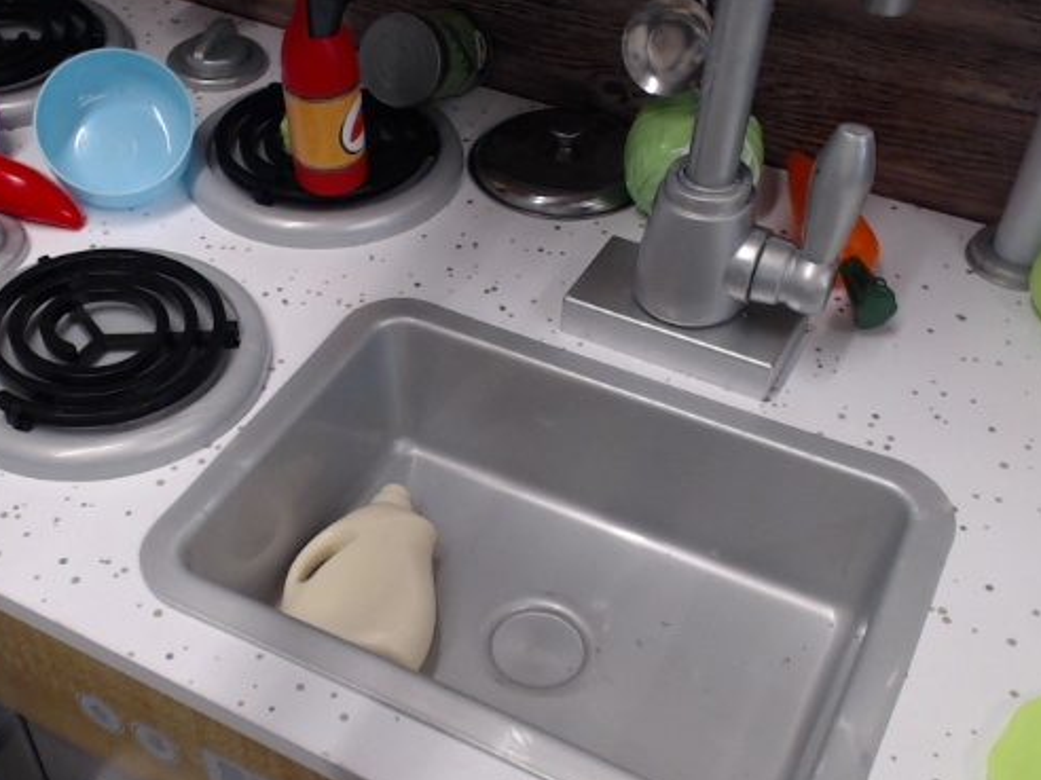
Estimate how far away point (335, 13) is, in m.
0.486
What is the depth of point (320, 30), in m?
0.501
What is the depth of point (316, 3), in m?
0.484
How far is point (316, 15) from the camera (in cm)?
49.3
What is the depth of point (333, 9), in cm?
48.3
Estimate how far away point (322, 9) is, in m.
0.486
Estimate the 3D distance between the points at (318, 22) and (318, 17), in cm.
0.3
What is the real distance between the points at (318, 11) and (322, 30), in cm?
1.2
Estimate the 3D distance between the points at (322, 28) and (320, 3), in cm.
1.7
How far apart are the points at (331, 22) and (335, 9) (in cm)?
0.9
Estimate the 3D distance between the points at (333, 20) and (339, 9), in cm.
0.7
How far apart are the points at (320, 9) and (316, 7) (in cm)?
0.2
